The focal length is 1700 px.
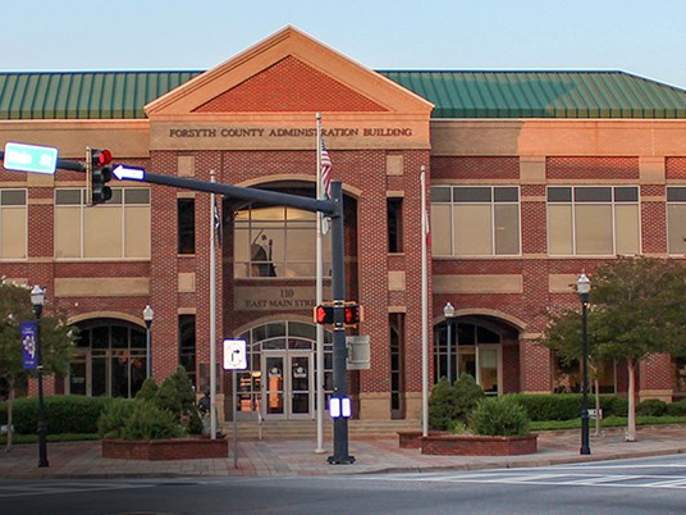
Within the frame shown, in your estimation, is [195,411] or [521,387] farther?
[521,387]

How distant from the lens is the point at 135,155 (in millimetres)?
51479

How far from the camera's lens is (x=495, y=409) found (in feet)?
118

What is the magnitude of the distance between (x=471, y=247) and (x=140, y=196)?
10.3 meters

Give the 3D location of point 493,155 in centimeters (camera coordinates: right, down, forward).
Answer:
(460, -313, 5265)

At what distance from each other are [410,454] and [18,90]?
25.6 meters

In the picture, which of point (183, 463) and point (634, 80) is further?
point (634, 80)

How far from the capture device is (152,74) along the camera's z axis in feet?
194

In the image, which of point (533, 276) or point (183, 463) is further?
point (533, 276)

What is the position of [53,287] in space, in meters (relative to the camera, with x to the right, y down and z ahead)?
(-8.84, 0.92, 51.53)

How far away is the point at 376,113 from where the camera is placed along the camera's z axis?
50194 millimetres

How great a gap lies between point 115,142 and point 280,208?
5.48 metres

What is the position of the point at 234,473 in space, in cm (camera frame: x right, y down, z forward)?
(-201, 399, 3147)

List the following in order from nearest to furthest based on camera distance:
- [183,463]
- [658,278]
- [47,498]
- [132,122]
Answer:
1. [47,498]
2. [183,463]
3. [658,278]
4. [132,122]

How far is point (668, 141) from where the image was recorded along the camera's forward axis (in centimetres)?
5342

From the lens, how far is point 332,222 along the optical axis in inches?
1320

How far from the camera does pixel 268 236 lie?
172ft

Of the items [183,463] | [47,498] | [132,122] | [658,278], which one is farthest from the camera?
[132,122]

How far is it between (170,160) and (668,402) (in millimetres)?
16460

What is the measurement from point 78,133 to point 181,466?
20.0m

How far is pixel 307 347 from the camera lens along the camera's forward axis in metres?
51.7

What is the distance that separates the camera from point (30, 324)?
3581cm

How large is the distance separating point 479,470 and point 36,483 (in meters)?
8.02
